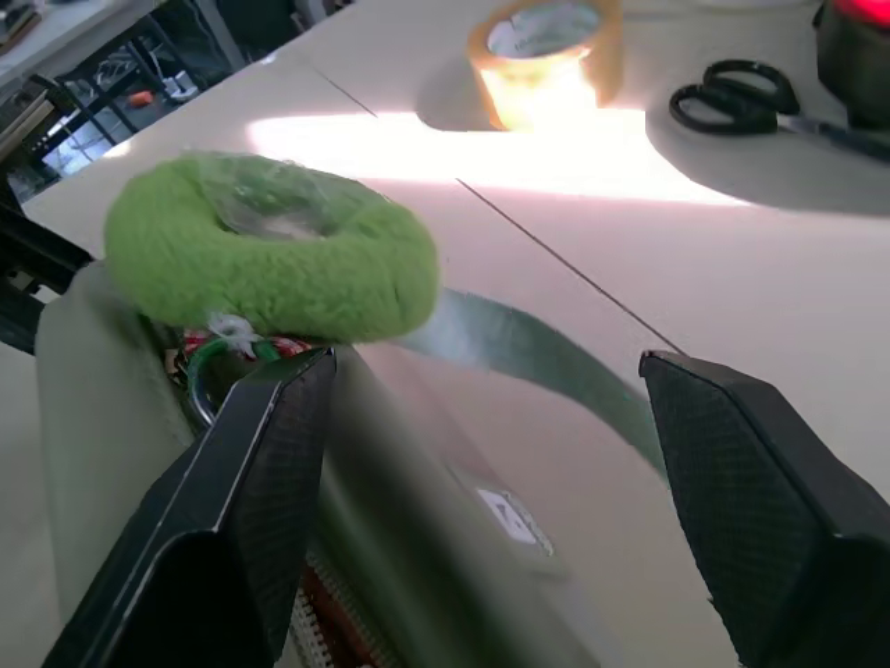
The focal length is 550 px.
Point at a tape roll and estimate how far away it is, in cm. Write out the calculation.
Pixel: (545, 59)
Endpoints: (472, 64), (622, 64)
Apparent size = 622 - 472 = 150 px
Physical size ≈ 9.9 cm
Distance from the camera = focal length · physical size / apparent size = 550 · 9.9 / 150 = 36.3 cm
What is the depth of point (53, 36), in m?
1.08
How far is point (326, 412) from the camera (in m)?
0.10
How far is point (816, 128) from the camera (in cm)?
29.7
